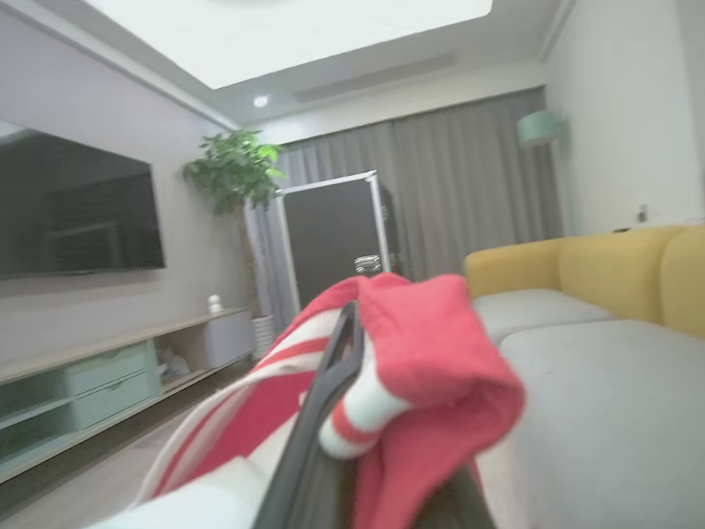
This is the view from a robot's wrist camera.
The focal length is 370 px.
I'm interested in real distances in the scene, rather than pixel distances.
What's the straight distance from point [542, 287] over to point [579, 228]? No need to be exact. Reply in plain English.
Best guess: 0.8 m.
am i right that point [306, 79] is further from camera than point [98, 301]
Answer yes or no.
Yes.
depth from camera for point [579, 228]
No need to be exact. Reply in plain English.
2.9 m or so.
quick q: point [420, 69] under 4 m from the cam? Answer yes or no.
Yes.
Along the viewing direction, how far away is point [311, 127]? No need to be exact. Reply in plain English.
About 3.8 m.
